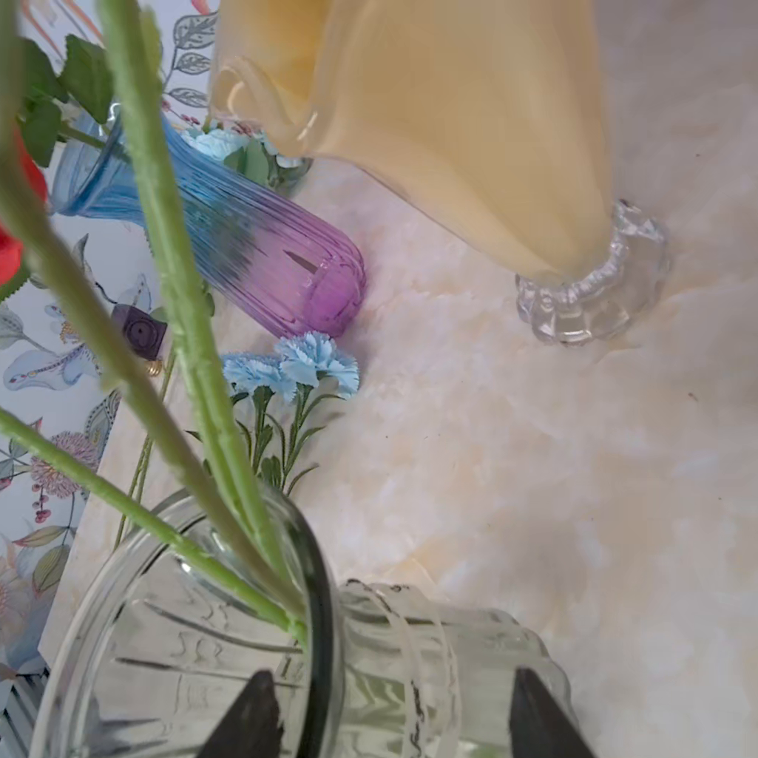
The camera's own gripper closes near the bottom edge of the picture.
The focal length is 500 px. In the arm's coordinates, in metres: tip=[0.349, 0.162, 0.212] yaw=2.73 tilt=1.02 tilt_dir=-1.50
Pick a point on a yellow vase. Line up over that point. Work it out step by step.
Yellow vase: at (452, 94)
Going straight down, the gripper lands at: (642, 674)
Error right in the image ≈ 0.014 m, ignoring height (the point only appears left of the landing spot because of the viewpoint)
Error up in the image ≈ 0.156 m
Image right, in the arm's axes = (cos(yaw), sin(yaw)) = (cos(2.73), sin(2.73)) = (-0.916, 0.400)
Image up, in the arm's axes = (-sin(yaw), cos(yaw)) = (-0.400, -0.916)
Move = error right × image right + error up × image up = 0.014 × (-0.916, 0.400) + 0.156 × (-0.400, -0.916) = (-0.075, -0.137) m
Goal = tip + move = (0.349, 0.162) + (-0.075, -0.137) = (0.274, 0.025) m
Distance to move = √((-0.075)² + (-0.137)²) = 0.156 m
Lined up to begin with (within 0.02 m)? 0.156 ≥ 0.02, so no
